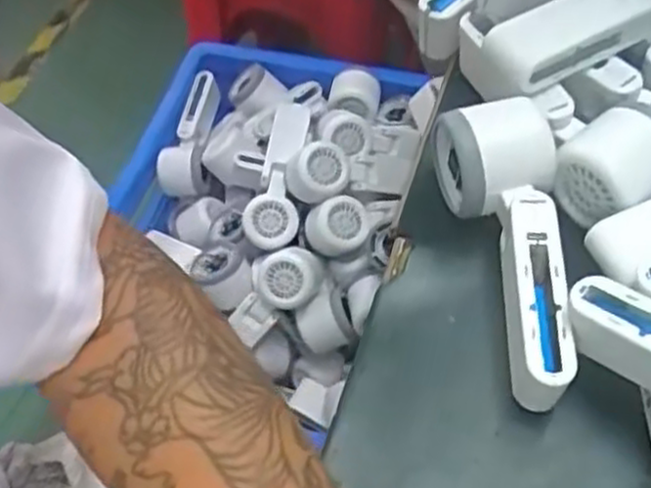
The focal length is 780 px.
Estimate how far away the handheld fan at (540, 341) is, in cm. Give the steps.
Endpoints: (497, 100), (529, 410)
Real span ≈ 16.0 cm
Span in pixels = √((529 - 497)² + (410 - 100)²) = 312 px
Distance from the camera = focal length · real span / span in pixels = 780 · 16.0 / 312 = 40.0 cm
